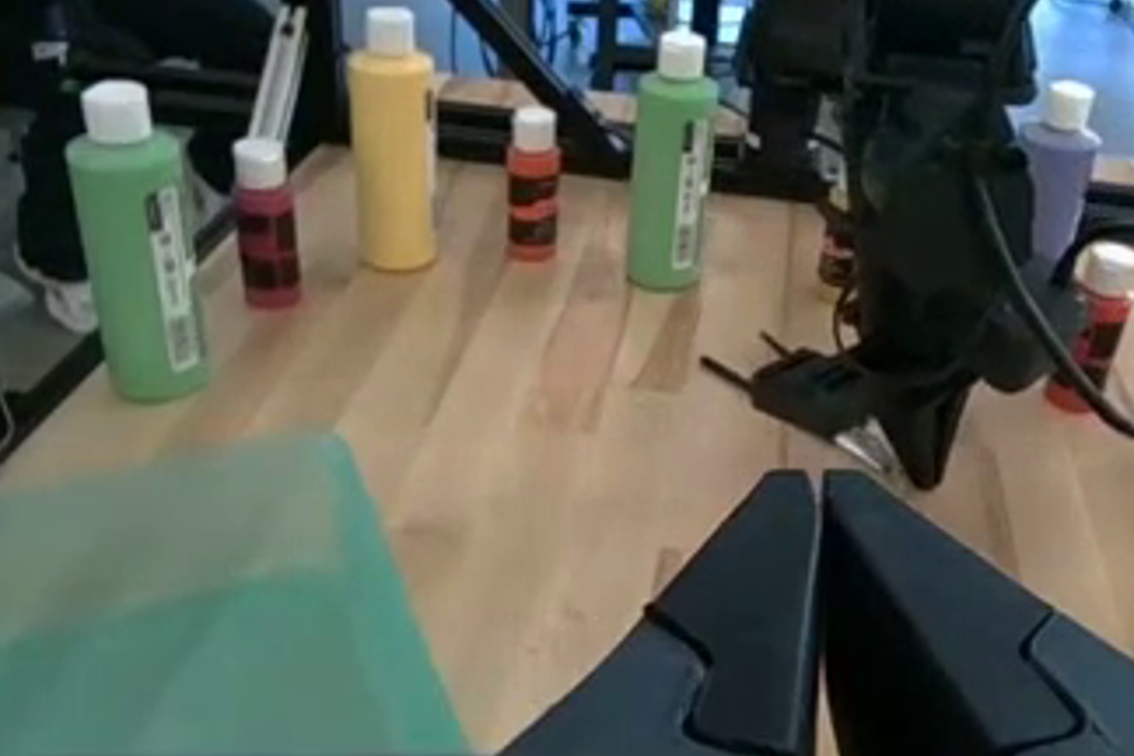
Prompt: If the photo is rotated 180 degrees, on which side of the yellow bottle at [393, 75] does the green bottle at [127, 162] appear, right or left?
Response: Right

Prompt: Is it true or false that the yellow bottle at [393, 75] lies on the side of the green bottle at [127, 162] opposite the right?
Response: False

